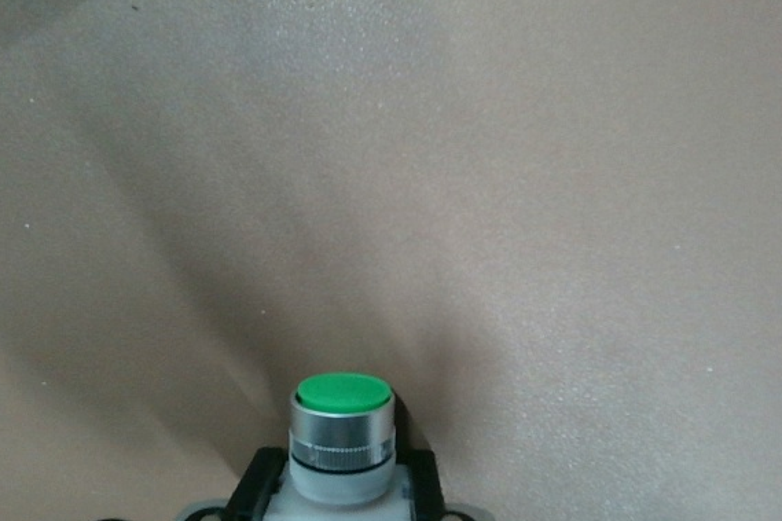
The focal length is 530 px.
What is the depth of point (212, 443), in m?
0.156
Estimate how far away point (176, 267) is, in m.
0.147
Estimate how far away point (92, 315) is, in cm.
15.0
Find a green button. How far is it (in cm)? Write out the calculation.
Pixel: (348, 393)
Opposite edges: (297, 393), (391, 393)
Size in the image = 391 - 297 = 94 px
Actual size ~ 2.3 cm
Distance from the camera = focal length * actual size / size in the image = 530 * 2.3 / 94 = 13.0 cm
